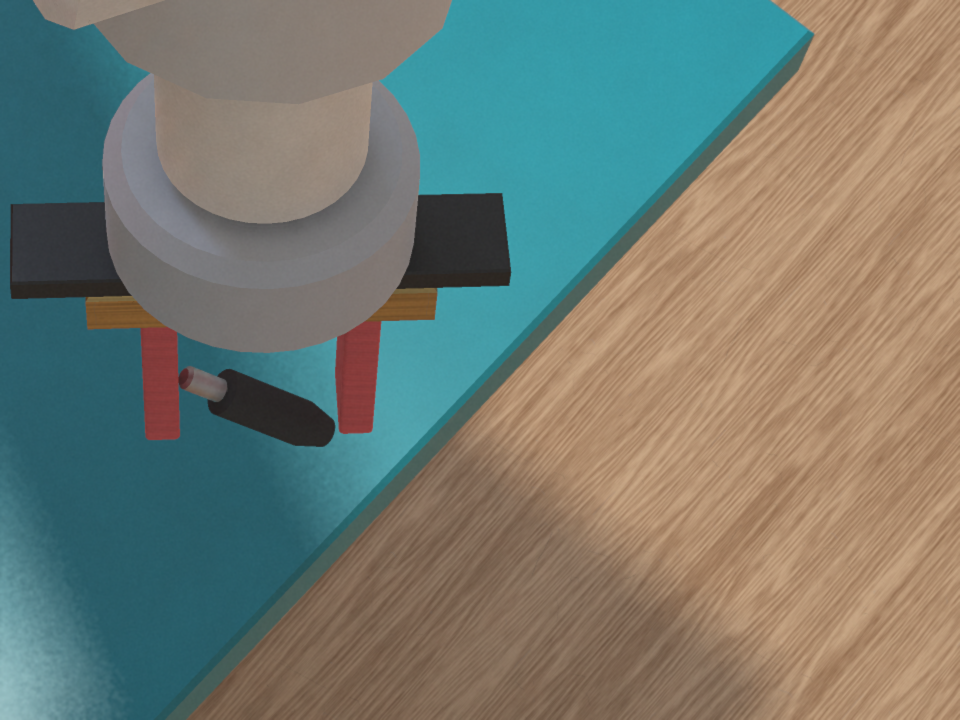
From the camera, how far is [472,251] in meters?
0.577

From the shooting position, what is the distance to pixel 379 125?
21.88 inches

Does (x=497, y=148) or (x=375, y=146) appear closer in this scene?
(x=375, y=146)

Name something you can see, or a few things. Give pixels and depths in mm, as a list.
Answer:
- plug (260, 406): 623 mm

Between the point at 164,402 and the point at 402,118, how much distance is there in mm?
93

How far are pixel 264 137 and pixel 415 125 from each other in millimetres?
370

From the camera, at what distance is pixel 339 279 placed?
0.541 metres

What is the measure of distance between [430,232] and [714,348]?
40.43 inches

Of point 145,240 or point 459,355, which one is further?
point 459,355

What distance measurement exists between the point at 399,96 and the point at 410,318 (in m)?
0.310

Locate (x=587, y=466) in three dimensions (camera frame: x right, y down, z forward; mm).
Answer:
(61, 60, 1554)

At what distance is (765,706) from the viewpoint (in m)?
1.507

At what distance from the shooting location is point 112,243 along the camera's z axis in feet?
1.829

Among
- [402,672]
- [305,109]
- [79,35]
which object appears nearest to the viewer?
[305,109]

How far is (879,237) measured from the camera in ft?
5.380

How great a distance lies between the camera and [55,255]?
0.568 m

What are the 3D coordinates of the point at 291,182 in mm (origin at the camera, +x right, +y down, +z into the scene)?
(-36, -34, 527)

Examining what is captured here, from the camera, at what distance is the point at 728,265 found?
5.312ft
